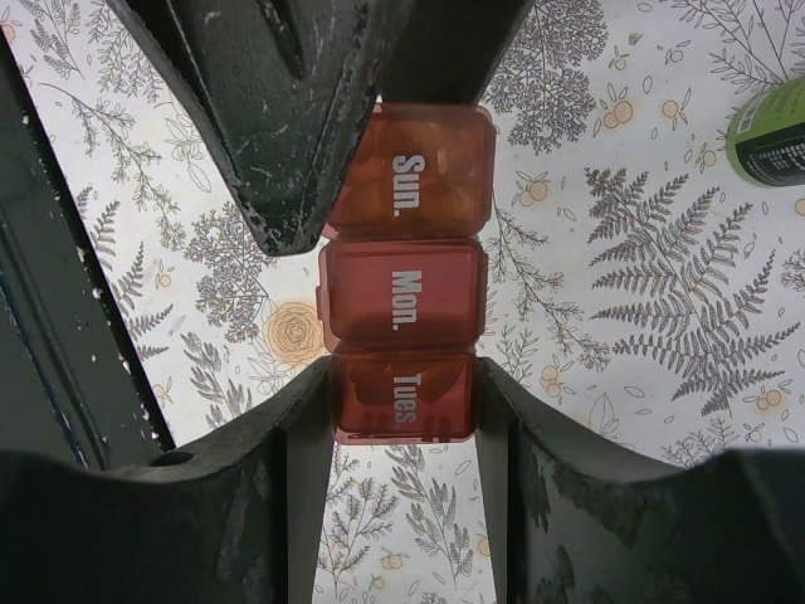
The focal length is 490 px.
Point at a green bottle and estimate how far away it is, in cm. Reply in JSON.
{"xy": [767, 131], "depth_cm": 22.3}
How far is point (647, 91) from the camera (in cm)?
26.1
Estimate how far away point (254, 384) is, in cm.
31.2
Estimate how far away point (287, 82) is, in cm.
7.5
